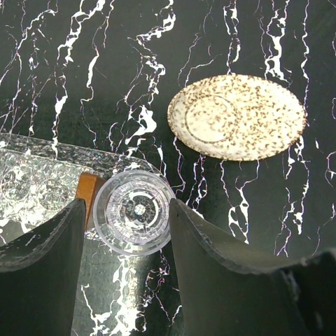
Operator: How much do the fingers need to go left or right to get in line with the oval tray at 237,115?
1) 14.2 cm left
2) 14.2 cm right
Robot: 2
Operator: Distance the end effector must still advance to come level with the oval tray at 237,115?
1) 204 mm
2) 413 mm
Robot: 1
